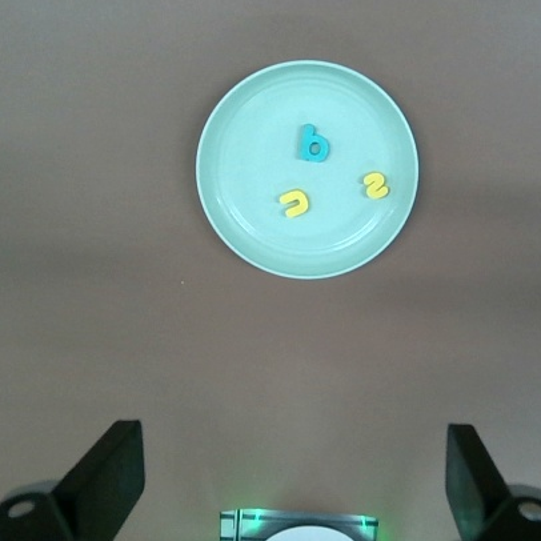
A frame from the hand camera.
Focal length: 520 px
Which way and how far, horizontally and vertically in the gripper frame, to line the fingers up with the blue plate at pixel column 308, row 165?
Aligning the claw with the blue plate at pixel column 308, row 165 in the end effector's frame takes 1.0 centimeters to the left and 9.8 centimeters up.
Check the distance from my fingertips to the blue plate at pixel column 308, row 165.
The separation between the fingertips and the blue plate measures 34.3 centimeters.
